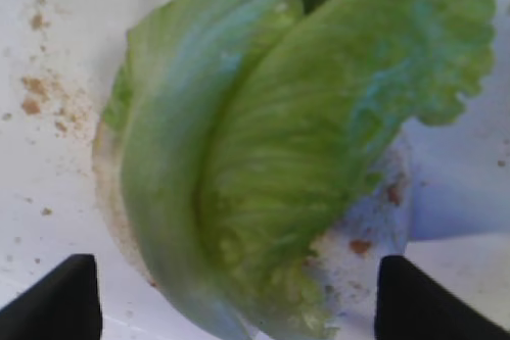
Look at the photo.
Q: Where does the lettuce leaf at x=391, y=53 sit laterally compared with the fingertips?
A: Right 0.029 m
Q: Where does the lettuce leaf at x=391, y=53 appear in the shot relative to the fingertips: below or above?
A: Above
